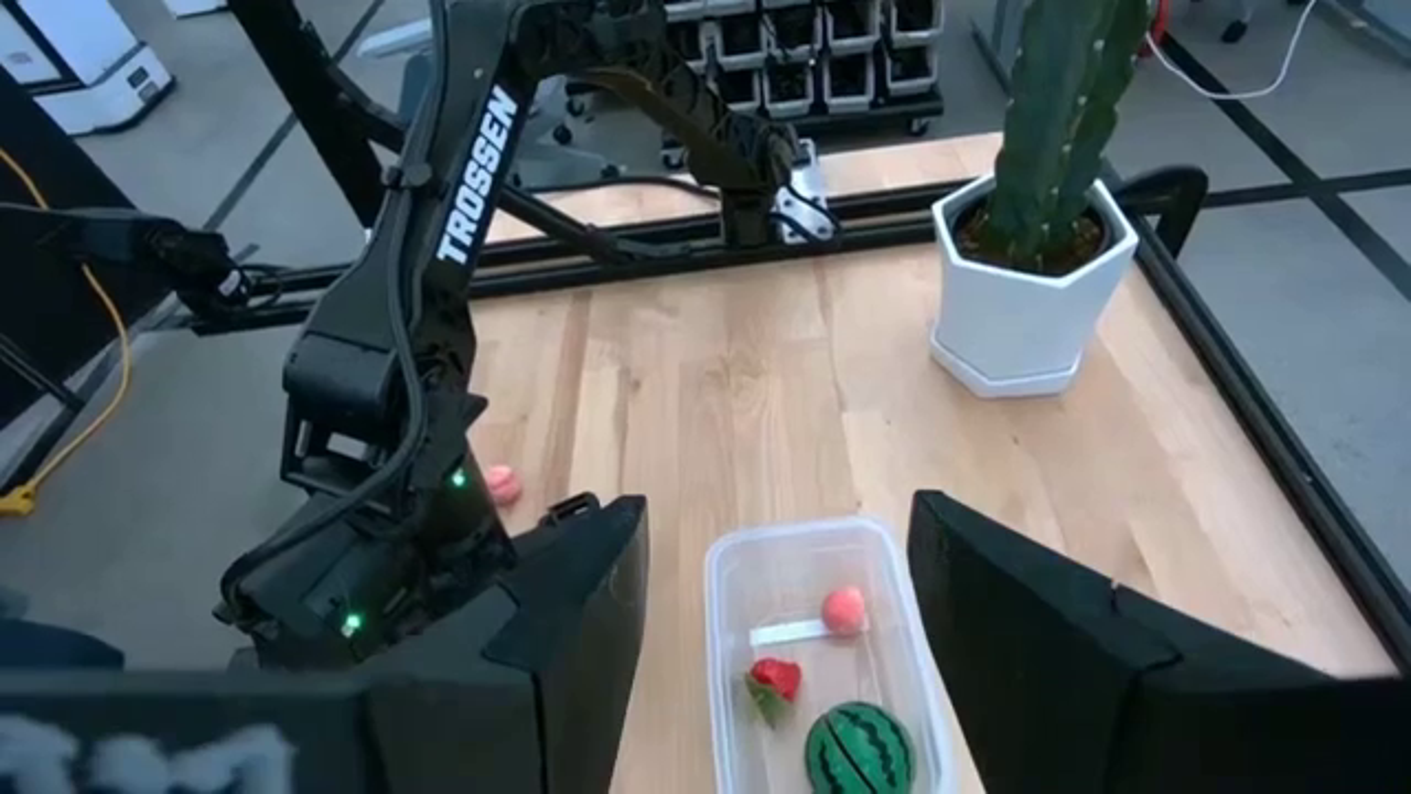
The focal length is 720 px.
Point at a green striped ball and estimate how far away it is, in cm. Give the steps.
Pixel: (860, 759)
Edges: (805, 747), (911, 747)
Span in the image = 911 − 805 = 106 px
Actual span ≈ 5.8 cm
Depth = focal length × actual span ÷ span in the image = 720 × 5.8 ÷ 106 = 39.4 cm
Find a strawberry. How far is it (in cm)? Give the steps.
Pixel: (777, 676)
Edges: (747, 674), (792, 701)
Span in the image = √((792 − 747)² + (701 − 674)²) = 52 px
Actual span ≈ 3.2 cm
Depth = focal length × actual span ÷ span in the image = 720 × 3.2 ÷ 52 = 44.3 cm
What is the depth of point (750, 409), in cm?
62.9
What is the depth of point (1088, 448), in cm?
55.4
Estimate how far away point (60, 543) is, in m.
1.728
